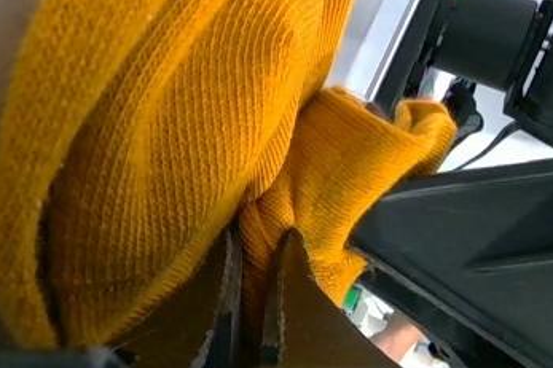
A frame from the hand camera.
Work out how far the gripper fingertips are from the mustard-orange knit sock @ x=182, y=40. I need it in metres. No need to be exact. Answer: 0.06 m
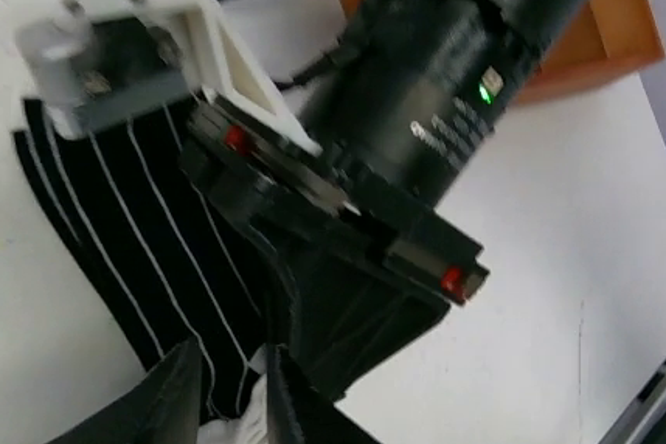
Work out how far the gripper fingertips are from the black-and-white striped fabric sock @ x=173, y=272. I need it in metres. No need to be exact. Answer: 0.10 m
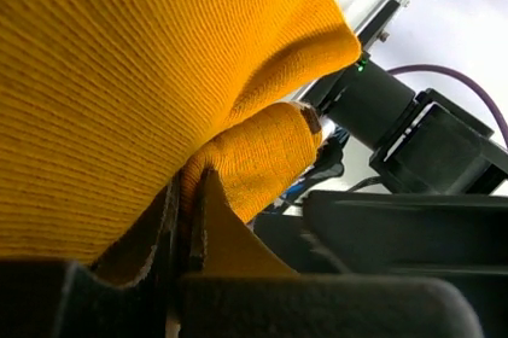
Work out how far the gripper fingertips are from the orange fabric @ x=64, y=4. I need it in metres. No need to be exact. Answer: 0.10 m
